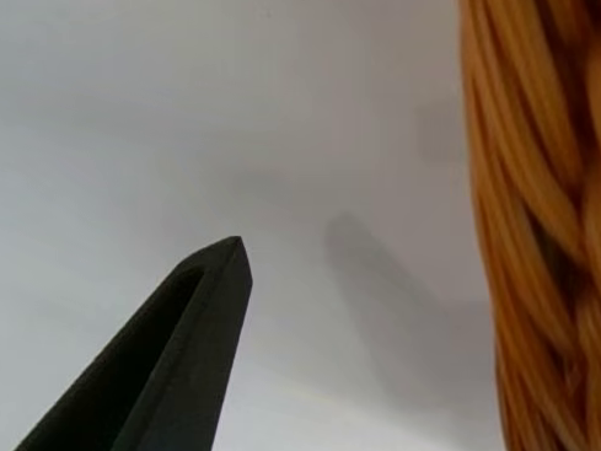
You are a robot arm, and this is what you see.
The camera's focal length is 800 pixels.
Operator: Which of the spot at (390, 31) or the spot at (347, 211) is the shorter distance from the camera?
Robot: the spot at (390, 31)
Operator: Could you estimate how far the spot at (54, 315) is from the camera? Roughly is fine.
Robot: 7 in
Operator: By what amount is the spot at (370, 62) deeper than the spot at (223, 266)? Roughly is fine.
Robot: 1 in
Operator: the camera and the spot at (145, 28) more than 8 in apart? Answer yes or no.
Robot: no
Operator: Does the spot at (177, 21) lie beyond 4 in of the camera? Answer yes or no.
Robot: yes
